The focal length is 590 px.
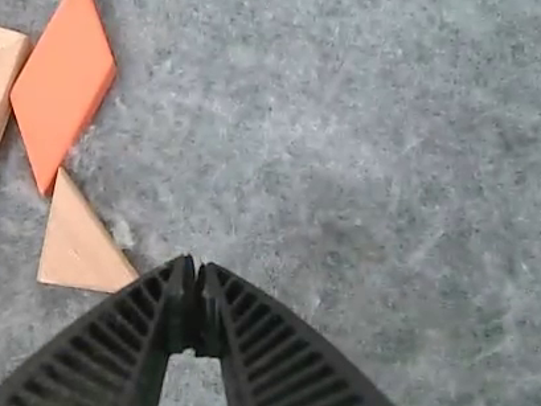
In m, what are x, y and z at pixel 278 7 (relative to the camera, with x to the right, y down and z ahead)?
(0.003, -0.069, 0.207)

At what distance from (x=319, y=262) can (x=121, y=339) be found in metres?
0.096

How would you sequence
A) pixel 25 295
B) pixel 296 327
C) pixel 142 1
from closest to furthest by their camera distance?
pixel 296 327
pixel 25 295
pixel 142 1

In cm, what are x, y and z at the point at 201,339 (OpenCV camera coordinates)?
(-1.4, 2.8, 12.3)

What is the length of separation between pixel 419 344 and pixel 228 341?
102 millimetres

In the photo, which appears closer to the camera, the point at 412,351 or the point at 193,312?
the point at 193,312

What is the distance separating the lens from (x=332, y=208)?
0.196 metres

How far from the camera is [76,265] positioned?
0.176 meters

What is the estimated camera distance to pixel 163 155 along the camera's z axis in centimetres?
19.2

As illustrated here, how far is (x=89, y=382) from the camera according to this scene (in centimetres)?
9.1

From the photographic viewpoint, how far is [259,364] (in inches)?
3.86

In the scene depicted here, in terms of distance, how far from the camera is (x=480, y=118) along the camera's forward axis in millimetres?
207

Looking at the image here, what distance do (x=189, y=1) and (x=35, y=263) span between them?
0.334 ft

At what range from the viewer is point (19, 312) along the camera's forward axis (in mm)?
179

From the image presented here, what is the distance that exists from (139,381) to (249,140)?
0.114m

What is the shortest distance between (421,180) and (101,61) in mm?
111

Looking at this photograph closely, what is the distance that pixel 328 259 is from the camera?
0.632ft

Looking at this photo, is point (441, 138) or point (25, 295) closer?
point (25, 295)

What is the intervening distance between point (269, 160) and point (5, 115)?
0.085 meters

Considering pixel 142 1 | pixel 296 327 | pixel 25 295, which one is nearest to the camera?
pixel 296 327

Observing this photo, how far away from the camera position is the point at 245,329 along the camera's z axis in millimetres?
111

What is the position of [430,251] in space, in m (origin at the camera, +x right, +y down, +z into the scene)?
(0.051, 0.016, 0.196)
